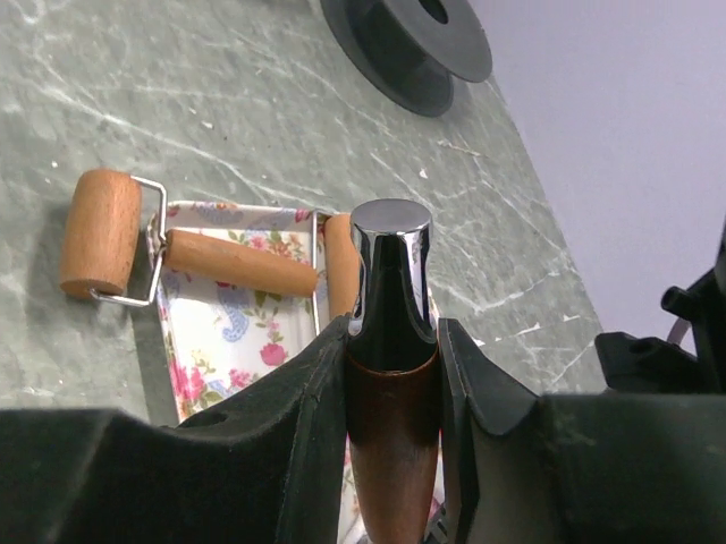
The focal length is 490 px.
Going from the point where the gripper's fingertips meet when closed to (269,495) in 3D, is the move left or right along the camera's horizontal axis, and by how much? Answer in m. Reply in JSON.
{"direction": "left", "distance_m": 0.023}

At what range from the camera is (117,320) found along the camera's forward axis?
0.26 m

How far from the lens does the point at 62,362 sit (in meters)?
0.24

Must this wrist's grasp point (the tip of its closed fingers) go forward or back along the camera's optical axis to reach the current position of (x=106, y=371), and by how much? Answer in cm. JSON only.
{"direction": "forward", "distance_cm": 10.1}

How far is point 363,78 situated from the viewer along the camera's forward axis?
493 millimetres

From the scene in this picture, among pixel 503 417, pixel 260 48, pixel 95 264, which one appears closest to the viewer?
pixel 503 417

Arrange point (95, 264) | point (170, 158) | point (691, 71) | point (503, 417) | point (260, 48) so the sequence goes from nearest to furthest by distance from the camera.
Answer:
point (503, 417)
point (95, 264)
point (170, 158)
point (260, 48)
point (691, 71)

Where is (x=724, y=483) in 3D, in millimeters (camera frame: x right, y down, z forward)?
(23, 13, 28)

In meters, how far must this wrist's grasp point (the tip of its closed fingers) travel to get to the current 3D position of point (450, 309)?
0.30

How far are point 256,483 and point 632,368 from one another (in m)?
0.15

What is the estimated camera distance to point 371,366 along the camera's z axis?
11.3 cm

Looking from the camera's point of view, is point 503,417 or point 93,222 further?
point 93,222

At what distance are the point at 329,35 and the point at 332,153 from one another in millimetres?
148

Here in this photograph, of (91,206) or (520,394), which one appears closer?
(520,394)

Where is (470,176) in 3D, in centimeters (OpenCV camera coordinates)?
(12.4, -11.0, 55.6)

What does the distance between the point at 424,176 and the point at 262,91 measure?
0.18m

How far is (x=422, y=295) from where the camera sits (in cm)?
10.6

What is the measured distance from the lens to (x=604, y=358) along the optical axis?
16.9 centimetres

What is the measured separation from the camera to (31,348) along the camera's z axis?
0.24 meters

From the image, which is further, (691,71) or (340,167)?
(691,71)

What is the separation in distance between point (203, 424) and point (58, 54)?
0.31 m

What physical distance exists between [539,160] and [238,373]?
561 mm

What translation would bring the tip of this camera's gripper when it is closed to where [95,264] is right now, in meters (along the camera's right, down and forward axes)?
(-0.131, -0.021, 0.086)

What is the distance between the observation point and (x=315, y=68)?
450 millimetres

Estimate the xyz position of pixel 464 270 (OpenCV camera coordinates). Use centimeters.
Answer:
(10.0, -0.2, 47.5)

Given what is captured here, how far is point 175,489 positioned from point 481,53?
586mm

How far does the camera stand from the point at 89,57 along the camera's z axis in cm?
31.3
